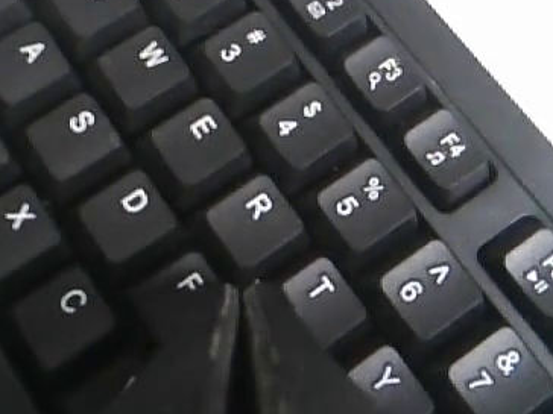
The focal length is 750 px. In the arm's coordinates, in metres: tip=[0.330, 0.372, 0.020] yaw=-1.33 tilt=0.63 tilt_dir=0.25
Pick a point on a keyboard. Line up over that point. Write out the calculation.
Keyboard: pixel (125, 91)
Going straight down, the gripper lands at: (237, 377)
Gap right in the picture: about -0.023 m
Gap up in the picture: about 0.053 m
Picture right, in the arm's axes = (cos(yaw), sin(yaw)) = (cos(-1.33), sin(-1.33)) = (0.238, -0.971)
Picture up, in the arm's axes = (-sin(yaw), cos(yaw)) = (0.971, 0.238)
Move = gap right * picture right + gap up * picture up = -0.023 * (0.238, -0.971) + 0.053 * (0.971, 0.238) = (0.046, 0.035) m
New position = tip + move = (0.330, 0.372) + (0.046, 0.035) = (0.376, 0.407) m
Length of the move = sqrt(0.046^2 + 0.035^2) = 0.058 m
Already lined up (within 0.02 m)? 0.058 >= 0.02, so no
